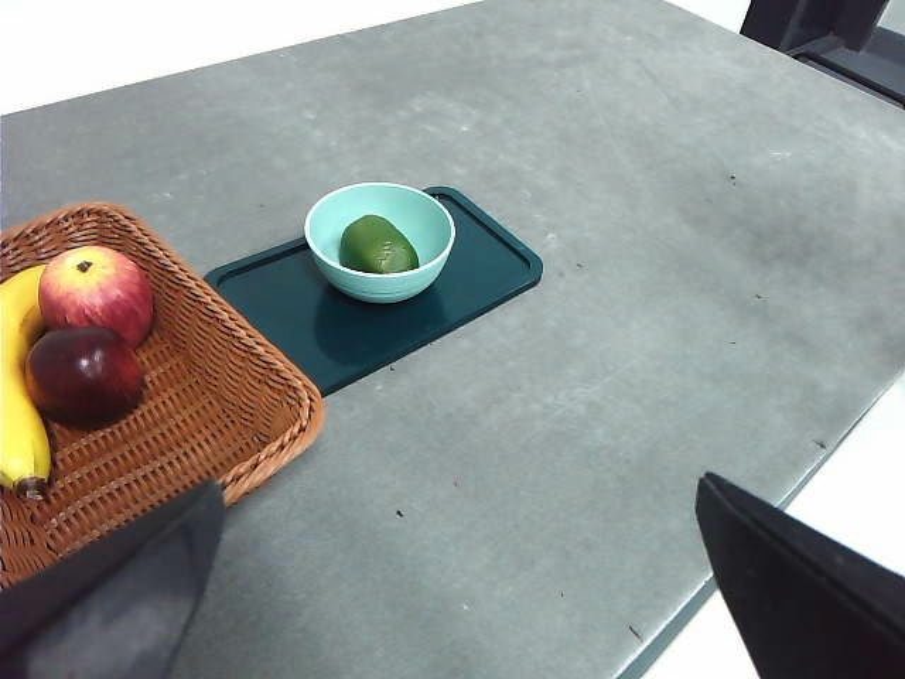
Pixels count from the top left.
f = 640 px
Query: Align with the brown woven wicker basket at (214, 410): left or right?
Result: left
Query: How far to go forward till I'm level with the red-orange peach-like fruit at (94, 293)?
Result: roughly 304 mm
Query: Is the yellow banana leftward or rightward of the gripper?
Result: left
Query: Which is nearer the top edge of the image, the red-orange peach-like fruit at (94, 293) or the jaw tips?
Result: the red-orange peach-like fruit at (94, 293)
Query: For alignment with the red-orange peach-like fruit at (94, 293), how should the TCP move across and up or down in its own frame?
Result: 244 mm to the left, 49 mm down
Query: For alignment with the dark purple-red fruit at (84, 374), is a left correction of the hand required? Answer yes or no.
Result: yes
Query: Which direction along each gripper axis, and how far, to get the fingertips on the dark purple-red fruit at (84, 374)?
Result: 233 mm to the left, 87 mm down, 257 mm forward
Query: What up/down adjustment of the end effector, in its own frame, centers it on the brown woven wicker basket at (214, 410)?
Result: 132 mm down
